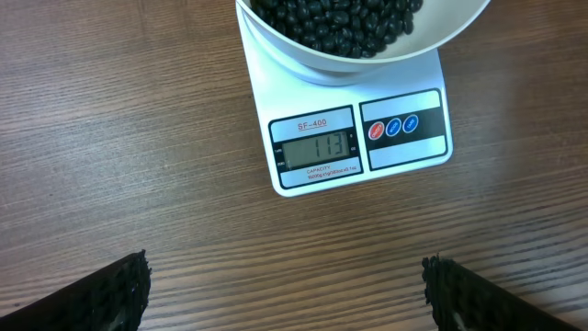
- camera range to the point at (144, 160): 25 cm
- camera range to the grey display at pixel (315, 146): 24 cm
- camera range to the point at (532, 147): 27 cm
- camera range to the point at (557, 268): 27 cm
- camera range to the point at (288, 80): 23 cm
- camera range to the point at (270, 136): 23 cm
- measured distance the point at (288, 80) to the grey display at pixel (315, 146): 6 cm
